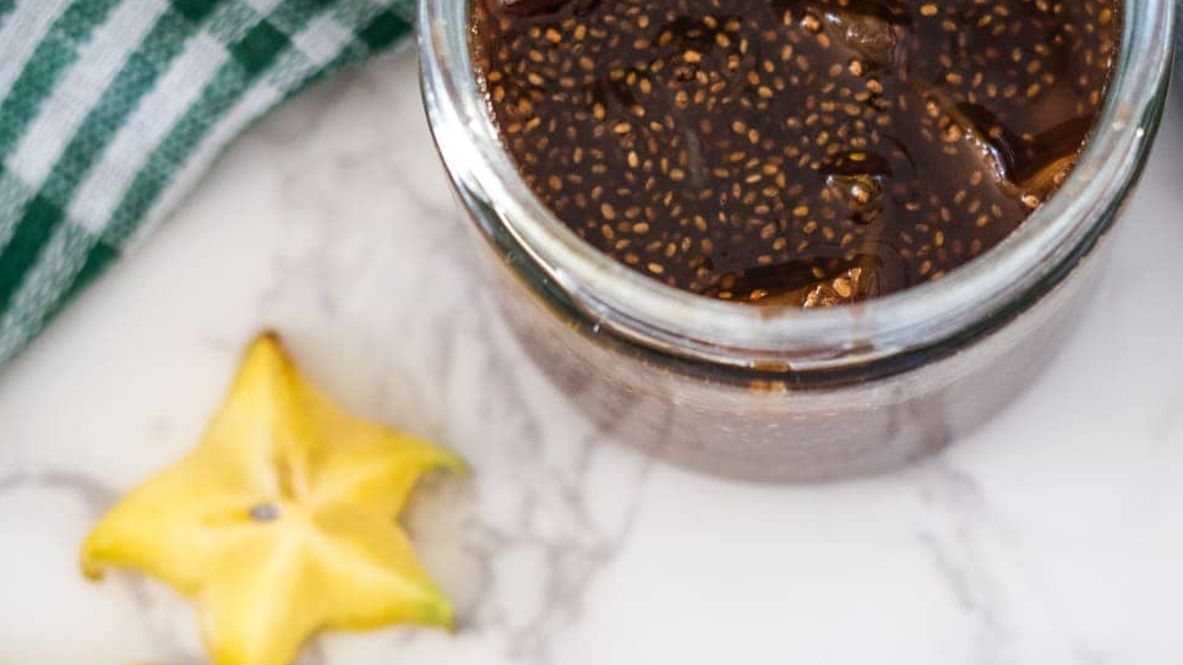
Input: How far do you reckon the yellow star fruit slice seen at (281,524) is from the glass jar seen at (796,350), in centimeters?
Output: About 9.2 centimeters apart.
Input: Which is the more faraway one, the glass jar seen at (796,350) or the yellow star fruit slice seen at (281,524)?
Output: The yellow star fruit slice is farther.
